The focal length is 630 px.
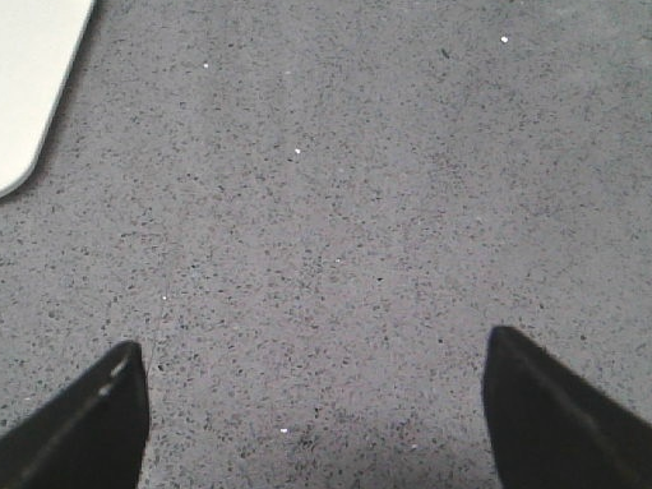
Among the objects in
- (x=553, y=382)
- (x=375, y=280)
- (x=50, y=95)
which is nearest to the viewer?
(x=553, y=382)

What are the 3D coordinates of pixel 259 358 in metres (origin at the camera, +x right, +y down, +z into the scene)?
(-0.035, 0.060, 0.335)

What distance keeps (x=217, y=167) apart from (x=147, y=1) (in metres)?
0.17

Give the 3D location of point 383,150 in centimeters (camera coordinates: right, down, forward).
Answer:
(3.9, -6.3, 42.0)

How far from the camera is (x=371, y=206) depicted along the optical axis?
1.295 feet

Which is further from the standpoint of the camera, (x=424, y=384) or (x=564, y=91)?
(x=564, y=91)

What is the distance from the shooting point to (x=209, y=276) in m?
0.36

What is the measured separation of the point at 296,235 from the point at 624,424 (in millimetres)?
301

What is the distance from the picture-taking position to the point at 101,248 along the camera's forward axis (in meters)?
0.36

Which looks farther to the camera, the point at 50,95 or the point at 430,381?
the point at 50,95

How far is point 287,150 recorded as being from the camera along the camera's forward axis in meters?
0.41

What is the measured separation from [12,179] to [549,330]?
1.044 ft

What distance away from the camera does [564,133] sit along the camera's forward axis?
1.468ft

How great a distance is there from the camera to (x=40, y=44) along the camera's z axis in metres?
0.43

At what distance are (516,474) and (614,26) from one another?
510 millimetres

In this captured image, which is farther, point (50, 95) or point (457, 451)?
point (50, 95)

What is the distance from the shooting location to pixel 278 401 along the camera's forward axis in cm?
32.5

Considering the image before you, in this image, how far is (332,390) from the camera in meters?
0.33

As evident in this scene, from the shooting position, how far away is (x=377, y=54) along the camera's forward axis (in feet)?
1.53

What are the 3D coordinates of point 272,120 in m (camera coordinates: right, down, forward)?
(-0.036, -0.084, 0.422)

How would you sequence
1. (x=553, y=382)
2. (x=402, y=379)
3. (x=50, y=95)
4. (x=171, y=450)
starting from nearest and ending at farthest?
(x=553, y=382)
(x=171, y=450)
(x=402, y=379)
(x=50, y=95)

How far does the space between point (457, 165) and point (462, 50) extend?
11.5 cm

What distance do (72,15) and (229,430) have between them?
32.0 centimetres
